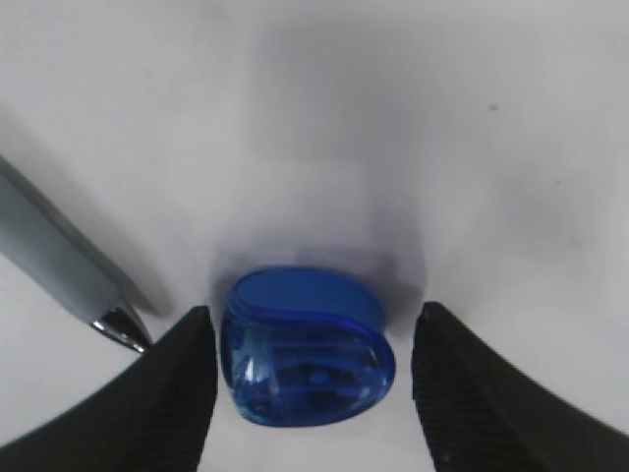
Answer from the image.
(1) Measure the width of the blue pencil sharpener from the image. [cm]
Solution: 3.6
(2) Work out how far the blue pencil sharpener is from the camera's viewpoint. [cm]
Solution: 10.1
